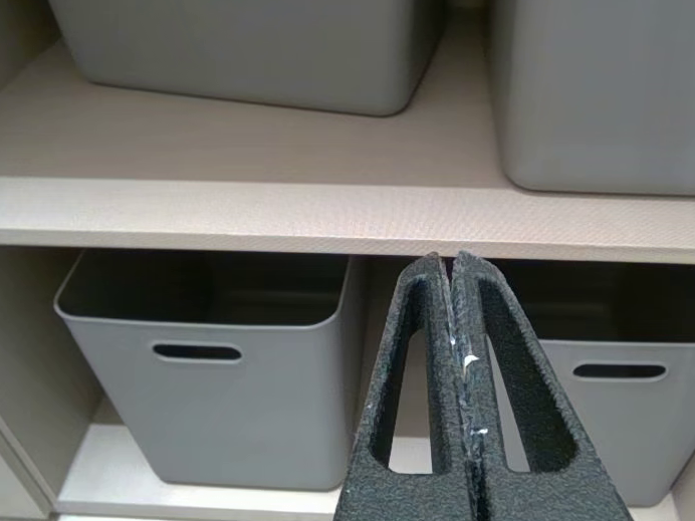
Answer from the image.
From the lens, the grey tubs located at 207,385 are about 62cm away.
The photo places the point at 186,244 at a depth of 49cm.
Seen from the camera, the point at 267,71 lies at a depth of 59cm.
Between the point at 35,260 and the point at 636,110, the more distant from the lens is the point at 35,260.
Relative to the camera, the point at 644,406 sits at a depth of 59cm.
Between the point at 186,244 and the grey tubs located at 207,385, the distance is 18cm.
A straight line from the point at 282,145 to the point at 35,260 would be 32cm long.
